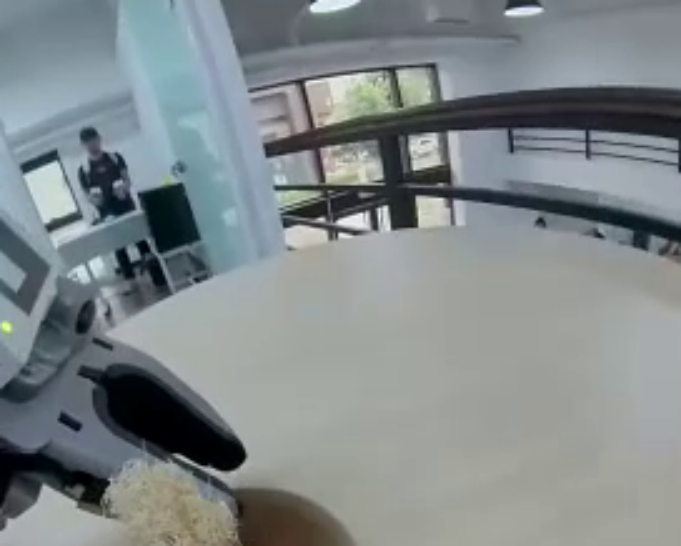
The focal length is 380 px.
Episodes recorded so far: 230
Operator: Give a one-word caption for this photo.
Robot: Robotics
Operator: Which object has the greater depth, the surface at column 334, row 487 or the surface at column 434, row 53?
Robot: the surface at column 434, row 53
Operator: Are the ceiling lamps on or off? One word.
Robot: On
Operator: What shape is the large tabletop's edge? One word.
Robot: Curved
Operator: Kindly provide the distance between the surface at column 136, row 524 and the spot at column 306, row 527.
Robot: roughly 16.3cm
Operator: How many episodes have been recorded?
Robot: 230 episodes
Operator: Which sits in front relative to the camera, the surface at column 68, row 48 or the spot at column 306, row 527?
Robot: the spot at column 306, row 527
